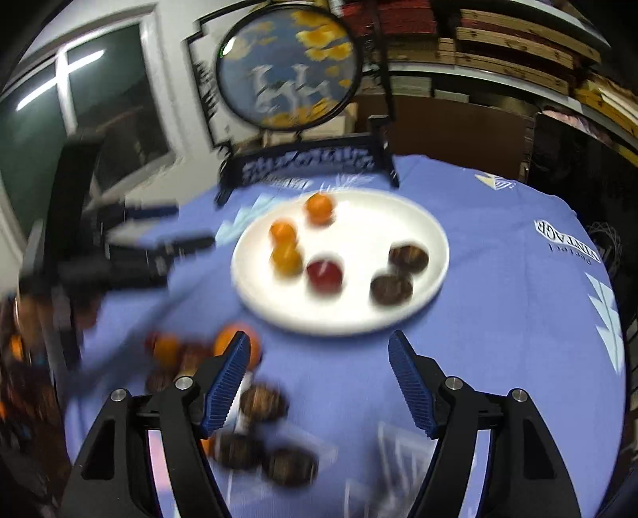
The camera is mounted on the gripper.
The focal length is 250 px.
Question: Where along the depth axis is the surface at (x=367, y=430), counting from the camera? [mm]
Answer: roughly 157 millimetres

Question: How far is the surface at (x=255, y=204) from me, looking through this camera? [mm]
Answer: roughly 458 millimetres

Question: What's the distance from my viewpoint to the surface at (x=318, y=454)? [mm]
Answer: roughly 147 millimetres

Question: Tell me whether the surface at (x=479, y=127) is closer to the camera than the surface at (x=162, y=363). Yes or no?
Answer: no

